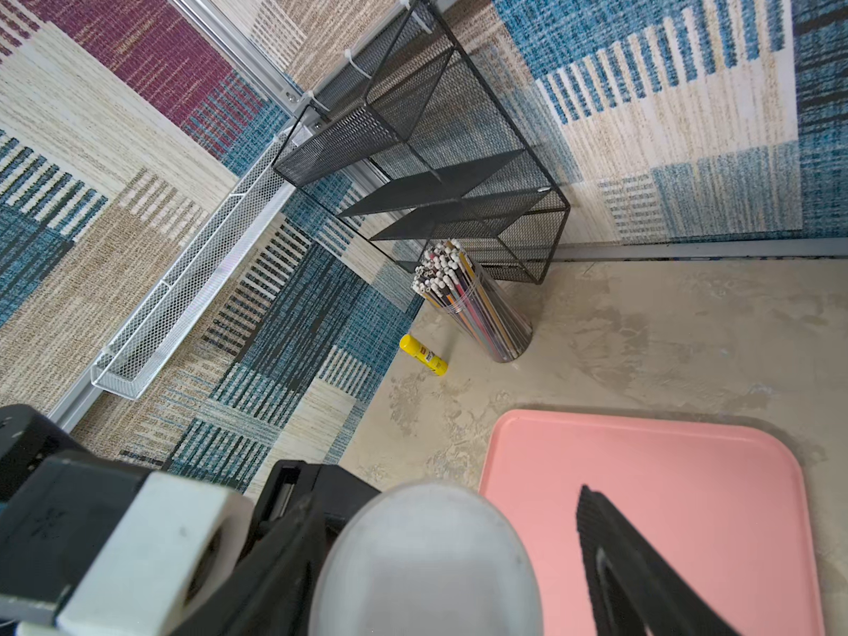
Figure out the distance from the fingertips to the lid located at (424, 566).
About 1.3 centimetres
